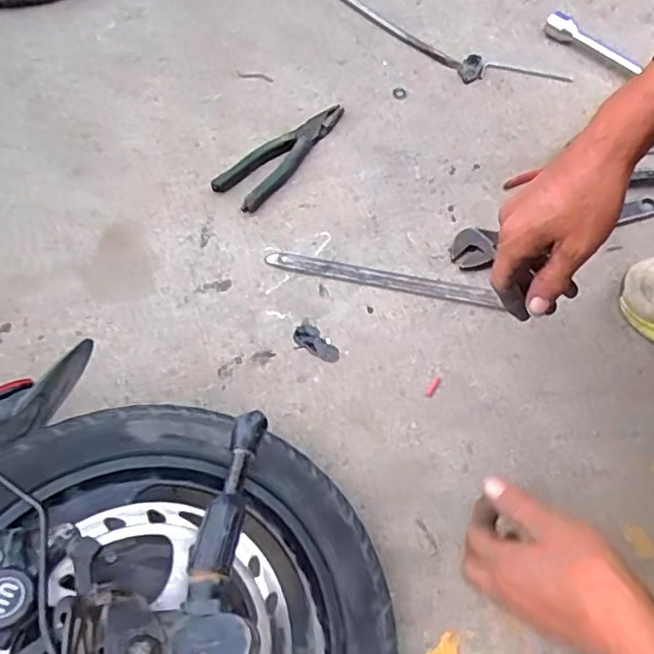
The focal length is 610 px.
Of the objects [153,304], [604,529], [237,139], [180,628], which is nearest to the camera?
[180,628]

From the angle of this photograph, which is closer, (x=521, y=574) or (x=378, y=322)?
(x=521, y=574)

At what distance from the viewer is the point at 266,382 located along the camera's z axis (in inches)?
23.69

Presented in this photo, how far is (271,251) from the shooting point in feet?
2.178

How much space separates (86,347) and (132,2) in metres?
0.590

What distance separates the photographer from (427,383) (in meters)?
0.589

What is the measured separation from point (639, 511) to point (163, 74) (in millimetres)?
739

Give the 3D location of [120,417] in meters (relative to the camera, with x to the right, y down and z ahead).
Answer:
(-0.153, 0.067, 0.470)

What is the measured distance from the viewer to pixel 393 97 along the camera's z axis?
2.536 feet

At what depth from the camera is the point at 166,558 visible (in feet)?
1.404

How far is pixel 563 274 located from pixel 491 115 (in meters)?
0.401

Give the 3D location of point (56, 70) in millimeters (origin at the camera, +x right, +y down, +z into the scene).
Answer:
(-346, -329, 793)

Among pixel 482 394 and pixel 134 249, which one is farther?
pixel 134 249

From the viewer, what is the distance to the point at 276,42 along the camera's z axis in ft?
2.697

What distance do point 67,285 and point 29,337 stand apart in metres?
0.063

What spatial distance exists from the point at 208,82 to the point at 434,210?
13.56 inches

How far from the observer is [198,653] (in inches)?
13.88

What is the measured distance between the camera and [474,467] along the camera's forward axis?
0.552 metres

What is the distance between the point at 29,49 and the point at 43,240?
0.302m

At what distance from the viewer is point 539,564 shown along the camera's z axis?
14.86 inches

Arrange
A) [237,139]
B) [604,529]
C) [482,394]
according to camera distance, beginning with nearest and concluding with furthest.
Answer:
[604,529], [482,394], [237,139]

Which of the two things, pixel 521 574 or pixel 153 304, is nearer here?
pixel 521 574

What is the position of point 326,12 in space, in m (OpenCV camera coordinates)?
(-0.001, -0.446, 0.842)
